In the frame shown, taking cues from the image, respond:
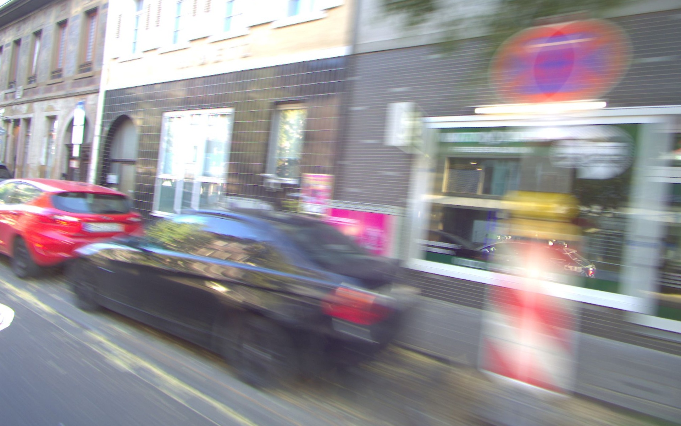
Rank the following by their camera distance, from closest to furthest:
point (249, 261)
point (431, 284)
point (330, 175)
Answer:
point (249, 261)
point (431, 284)
point (330, 175)

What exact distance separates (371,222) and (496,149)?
94.0 inches

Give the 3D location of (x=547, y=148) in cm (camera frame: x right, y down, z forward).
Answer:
(153, -52, 259)

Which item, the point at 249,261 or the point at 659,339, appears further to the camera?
the point at 659,339

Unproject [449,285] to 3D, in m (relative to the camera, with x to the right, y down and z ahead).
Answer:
(1.86, 1.04, 6.05)

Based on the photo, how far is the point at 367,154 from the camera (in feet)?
22.9

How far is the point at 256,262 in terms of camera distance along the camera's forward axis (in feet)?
13.9

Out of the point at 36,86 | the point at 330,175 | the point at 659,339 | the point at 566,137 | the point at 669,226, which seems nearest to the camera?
the point at 566,137

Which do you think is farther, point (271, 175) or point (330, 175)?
point (271, 175)

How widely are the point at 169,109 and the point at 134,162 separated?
2.55m

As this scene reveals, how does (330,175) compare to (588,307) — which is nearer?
(588,307)

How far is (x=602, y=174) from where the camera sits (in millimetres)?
5047

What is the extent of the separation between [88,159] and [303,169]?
10.4 m

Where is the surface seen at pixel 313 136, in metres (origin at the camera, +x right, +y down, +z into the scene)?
(-0.62, -1.81, 7.65)

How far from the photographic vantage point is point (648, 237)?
5.05 meters

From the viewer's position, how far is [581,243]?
30.3ft

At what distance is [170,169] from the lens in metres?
10.4

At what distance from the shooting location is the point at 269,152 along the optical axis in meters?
8.49

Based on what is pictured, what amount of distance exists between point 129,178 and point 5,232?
6969mm

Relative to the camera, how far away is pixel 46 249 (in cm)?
509

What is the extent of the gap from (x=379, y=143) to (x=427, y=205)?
1.51 meters

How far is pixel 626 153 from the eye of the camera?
193 inches

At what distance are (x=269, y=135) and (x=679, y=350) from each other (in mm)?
8097
